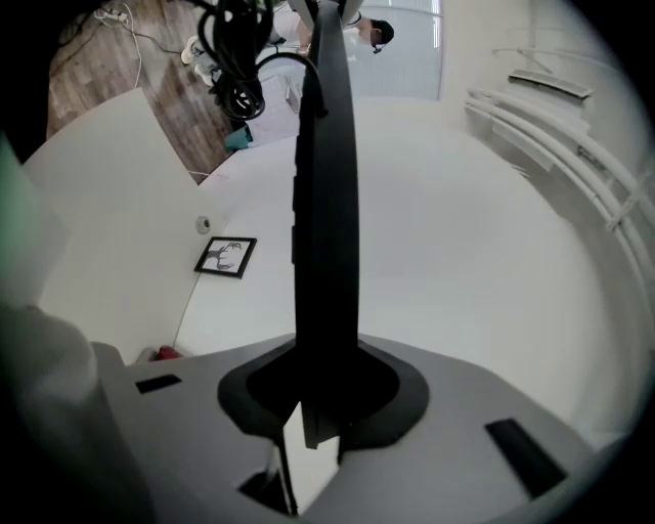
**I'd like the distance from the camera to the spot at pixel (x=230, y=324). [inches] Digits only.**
13.3

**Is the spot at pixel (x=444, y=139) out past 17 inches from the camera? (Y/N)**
Y

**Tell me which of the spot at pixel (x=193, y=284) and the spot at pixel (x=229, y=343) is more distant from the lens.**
spot at pixel (x=193, y=284)

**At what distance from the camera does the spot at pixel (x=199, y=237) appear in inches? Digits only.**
16.6

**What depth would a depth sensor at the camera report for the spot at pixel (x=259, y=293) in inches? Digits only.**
14.8

